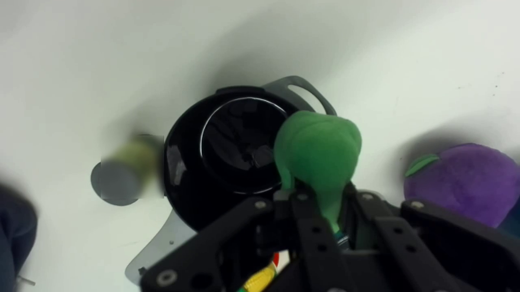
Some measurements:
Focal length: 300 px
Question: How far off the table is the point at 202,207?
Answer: 0.057 m

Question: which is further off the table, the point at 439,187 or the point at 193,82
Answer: The point at 439,187

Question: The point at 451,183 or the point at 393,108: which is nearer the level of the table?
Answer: The point at 393,108

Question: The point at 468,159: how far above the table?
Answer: 0.047 m

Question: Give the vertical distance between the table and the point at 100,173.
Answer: 0.063 m

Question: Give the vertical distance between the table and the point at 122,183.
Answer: 0.064 m

